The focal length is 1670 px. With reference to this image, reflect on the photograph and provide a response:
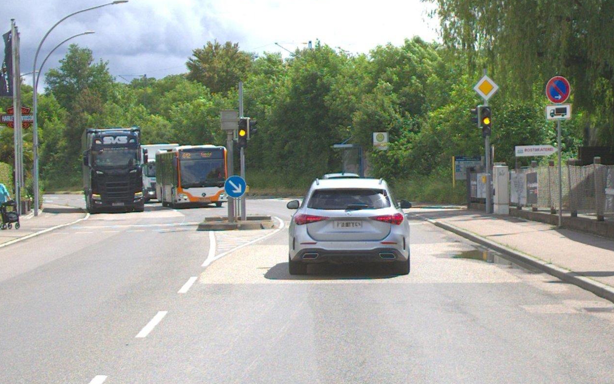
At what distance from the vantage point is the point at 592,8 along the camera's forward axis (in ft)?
174

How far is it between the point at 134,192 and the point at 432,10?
25645 millimetres

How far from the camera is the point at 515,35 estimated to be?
53115mm

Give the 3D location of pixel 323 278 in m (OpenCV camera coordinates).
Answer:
(0.24, 1.26, 24.56)

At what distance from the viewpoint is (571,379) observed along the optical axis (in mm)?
12840

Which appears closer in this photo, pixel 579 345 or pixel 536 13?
pixel 579 345

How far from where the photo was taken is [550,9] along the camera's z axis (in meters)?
52.4

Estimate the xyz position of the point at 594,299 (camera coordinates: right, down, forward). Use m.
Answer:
(3.54, 1.32, 20.56)

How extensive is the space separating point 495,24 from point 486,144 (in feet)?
74.3

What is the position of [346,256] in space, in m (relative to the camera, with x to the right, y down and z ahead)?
(0.56, 0.90, 23.65)

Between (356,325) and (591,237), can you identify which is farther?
(591,237)

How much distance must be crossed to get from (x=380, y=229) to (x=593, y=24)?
102 feet

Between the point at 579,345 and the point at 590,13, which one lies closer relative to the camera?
the point at 579,345

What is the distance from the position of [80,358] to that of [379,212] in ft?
33.4

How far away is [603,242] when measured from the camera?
101 feet

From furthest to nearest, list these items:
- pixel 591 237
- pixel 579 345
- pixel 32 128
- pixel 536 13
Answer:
1. pixel 32 128
2. pixel 536 13
3. pixel 591 237
4. pixel 579 345

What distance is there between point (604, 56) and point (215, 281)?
31162mm

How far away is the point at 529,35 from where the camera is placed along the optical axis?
172ft

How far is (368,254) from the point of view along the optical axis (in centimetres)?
2364

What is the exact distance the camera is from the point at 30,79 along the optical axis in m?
69.6

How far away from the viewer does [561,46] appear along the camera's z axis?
59.7 m

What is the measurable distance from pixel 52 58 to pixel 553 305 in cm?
5067

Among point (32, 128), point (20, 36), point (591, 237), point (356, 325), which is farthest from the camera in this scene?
point (32, 128)
